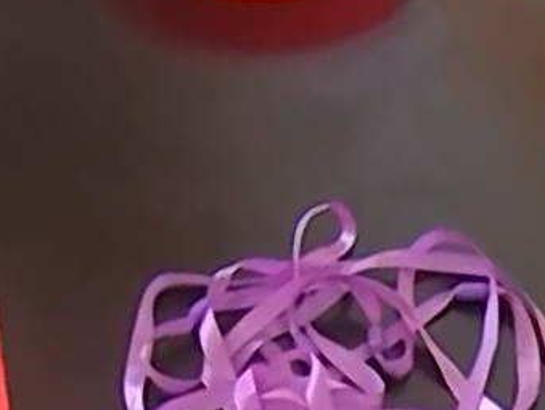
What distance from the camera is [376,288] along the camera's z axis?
53.4 centimetres

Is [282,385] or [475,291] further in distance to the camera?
[475,291]

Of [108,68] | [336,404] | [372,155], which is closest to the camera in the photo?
[336,404]

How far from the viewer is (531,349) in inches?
19.65

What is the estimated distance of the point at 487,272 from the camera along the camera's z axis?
0.539 m

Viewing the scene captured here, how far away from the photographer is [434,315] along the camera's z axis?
53.1 cm

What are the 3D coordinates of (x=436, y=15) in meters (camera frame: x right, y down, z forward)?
(0.114, -0.133, 0.775)

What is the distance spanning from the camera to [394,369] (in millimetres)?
499

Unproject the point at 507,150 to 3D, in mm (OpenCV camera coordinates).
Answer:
(158, -37, 745)

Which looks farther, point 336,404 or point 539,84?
point 539,84

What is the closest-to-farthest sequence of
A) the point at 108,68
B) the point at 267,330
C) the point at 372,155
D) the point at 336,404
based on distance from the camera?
the point at 336,404 → the point at 267,330 → the point at 372,155 → the point at 108,68

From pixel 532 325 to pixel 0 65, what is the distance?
493 millimetres

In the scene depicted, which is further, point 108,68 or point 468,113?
point 108,68

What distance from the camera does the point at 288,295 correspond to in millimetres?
521

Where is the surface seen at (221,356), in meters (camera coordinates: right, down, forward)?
(-0.023, 0.067, 0.496)

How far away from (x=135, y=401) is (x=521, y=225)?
1.116ft

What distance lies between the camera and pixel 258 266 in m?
0.546

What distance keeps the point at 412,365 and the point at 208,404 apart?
96mm

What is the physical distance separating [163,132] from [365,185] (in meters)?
0.260

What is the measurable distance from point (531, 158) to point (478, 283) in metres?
0.244

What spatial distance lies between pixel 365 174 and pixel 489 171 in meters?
0.094

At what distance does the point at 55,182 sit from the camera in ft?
3.083

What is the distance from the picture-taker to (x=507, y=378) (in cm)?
49.2
